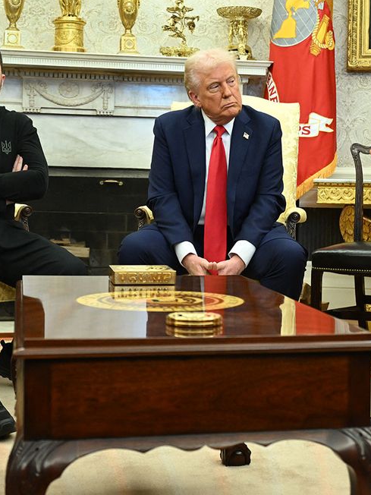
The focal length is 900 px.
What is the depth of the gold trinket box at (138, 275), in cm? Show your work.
Opposite edges: (109, 275), (176, 275)
True size ≈ 18.8 cm
Size in the image = 176 - 109 = 67 px
Distance from the camera = focal length * true size / size in the image = 900 * 18.8 / 67 = 252.5 cm
